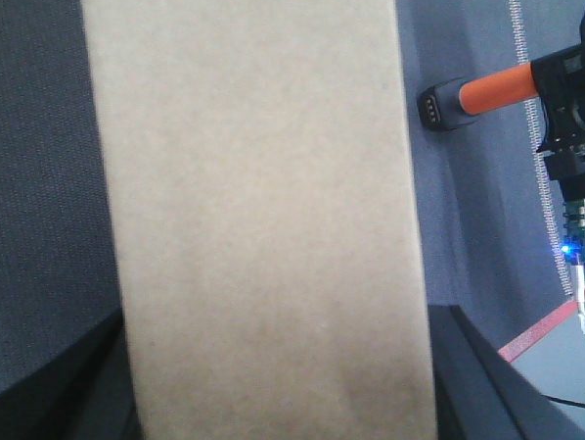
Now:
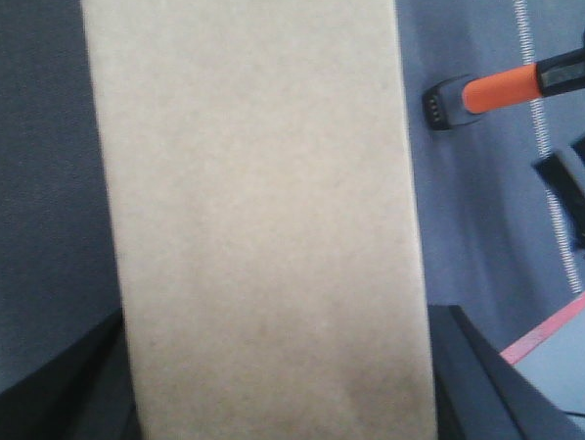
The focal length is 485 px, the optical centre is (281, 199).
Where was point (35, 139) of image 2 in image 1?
[29, 140]
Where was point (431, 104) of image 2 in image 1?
[428, 104]
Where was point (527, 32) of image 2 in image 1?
[522, 36]
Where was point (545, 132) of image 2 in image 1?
[538, 133]
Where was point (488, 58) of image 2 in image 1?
[484, 60]
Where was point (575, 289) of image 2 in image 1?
[567, 291]
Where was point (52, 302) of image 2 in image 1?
[46, 304]
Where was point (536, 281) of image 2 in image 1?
[529, 283]
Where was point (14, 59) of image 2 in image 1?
[8, 59]
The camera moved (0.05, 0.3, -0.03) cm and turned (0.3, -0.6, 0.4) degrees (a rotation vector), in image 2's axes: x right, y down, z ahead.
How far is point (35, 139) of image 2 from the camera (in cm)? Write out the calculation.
Match in image 1: (29, 140)
Lens distortion: small
With the camera's turn undone = (29, 140) rotated by (-0.3, 0.6, -0.4) degrees = (35, 145)
Parallax in y = 145 - 139 = 6 px, too small to triangulate
Depth ~ 26.2 cm
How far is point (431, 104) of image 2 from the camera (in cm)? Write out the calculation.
Match in image 1: (428, 104)
Lens distortion: small
With the camera's turn undone = (428, 104) rotated by (-0.3, 0.6, -0.4) degrees = (433, 105)
Parallax in x = 433 - 431 = 2 px, too small to triangulate
Depth ~ 47.4 cm
